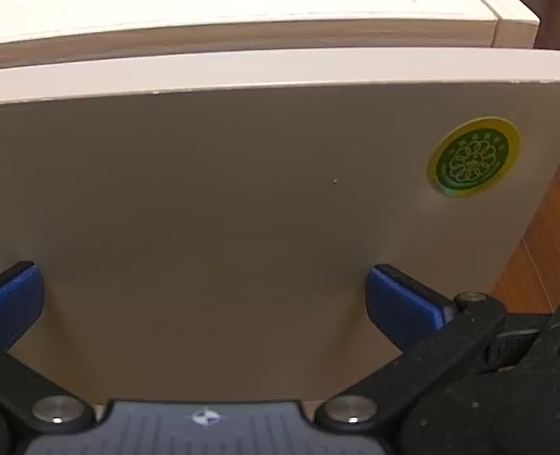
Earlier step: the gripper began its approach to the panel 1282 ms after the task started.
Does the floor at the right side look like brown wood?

Yes, it does

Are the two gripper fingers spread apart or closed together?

Spread apart

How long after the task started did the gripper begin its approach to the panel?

It began its approach 1282 ms after the task started.

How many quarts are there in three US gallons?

12 quarts

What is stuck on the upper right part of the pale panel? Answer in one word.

Sticker

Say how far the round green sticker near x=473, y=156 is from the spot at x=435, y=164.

1.0 cm.

